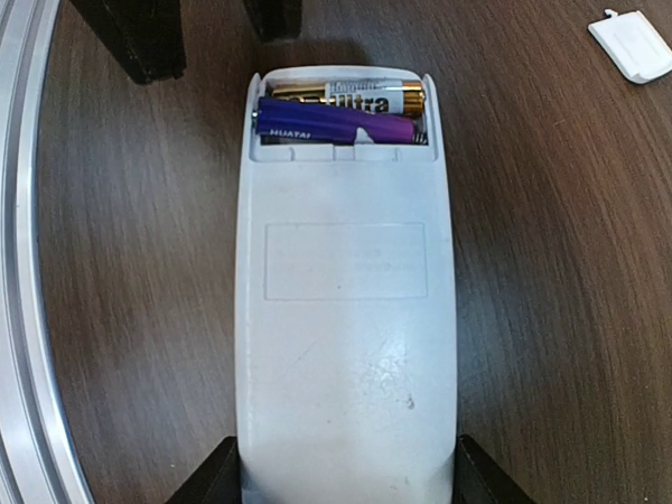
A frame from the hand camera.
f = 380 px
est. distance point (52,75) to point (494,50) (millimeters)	183
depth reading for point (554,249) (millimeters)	106
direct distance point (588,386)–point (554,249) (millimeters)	47
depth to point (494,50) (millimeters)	118
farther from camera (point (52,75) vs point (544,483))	point (52,75)
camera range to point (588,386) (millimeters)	98
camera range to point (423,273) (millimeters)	88
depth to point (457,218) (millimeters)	108
